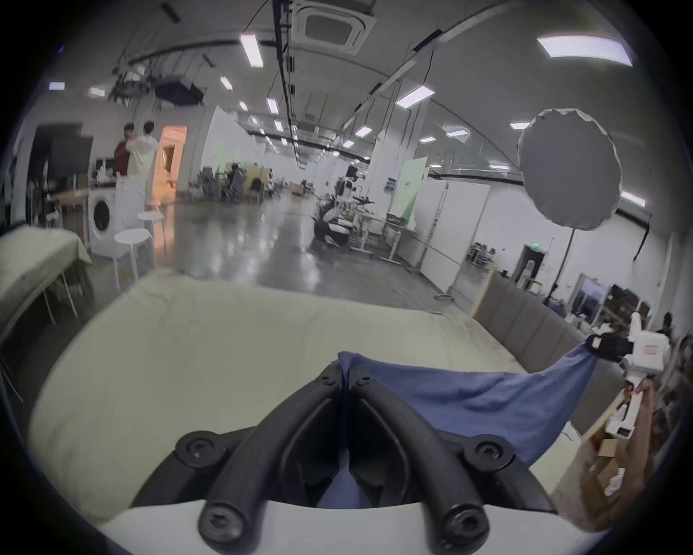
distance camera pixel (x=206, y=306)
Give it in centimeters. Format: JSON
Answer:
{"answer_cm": 67.3}
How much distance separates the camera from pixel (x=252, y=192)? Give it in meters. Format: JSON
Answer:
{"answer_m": 6.010}
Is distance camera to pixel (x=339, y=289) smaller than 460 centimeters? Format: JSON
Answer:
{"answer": true}
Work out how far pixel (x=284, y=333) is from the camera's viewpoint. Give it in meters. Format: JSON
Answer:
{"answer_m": 0.697}
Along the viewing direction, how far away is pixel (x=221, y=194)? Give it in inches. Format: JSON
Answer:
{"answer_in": 208.2}
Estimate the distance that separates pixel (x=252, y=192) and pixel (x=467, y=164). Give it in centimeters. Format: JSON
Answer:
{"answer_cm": 810.2}
